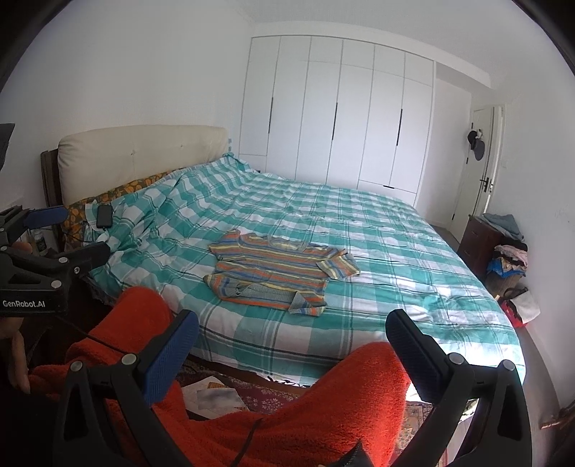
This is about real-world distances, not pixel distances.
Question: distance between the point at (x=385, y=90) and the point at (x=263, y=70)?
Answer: 150.1 cm

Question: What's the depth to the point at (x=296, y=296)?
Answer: 58.2 cm

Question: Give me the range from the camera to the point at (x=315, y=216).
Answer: 123.6 cm

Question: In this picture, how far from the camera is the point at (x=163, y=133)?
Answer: 107.7 cm

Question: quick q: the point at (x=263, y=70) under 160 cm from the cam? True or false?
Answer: False

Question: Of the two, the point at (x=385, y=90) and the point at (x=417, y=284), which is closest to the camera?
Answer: The point at (x=417, y=284)

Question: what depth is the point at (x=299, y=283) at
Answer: 66.6 cm

